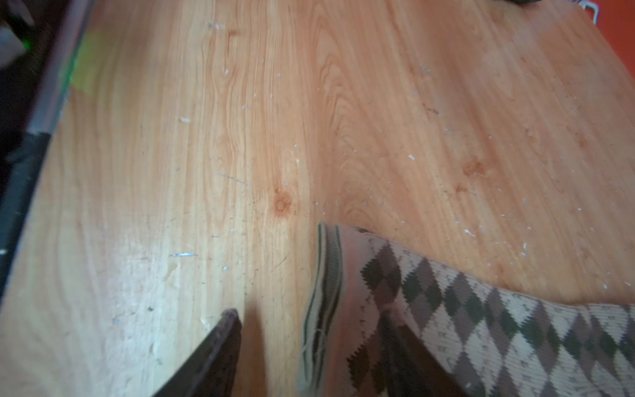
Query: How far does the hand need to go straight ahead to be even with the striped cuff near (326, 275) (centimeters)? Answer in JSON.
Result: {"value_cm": 2.2}
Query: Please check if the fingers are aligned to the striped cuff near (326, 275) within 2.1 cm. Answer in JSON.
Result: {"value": true}
